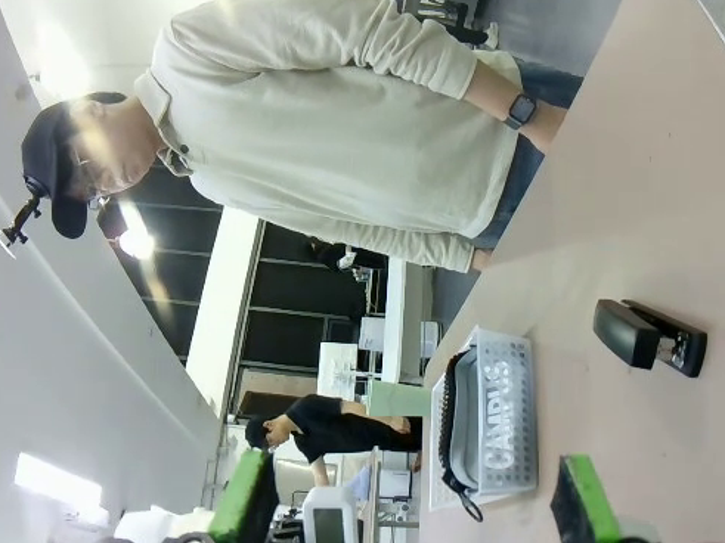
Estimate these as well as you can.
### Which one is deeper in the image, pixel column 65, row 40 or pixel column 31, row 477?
pixel column 65, row 40

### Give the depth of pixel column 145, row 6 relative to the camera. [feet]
11.6 feet

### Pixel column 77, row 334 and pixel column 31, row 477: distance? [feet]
3.1 feet

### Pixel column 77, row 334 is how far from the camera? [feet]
9.4 feet

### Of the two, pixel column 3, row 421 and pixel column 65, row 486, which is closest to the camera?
pixel column 3, row 421

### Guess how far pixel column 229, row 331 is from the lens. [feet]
18.3 feet

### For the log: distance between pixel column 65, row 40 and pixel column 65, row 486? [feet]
10.9 feet

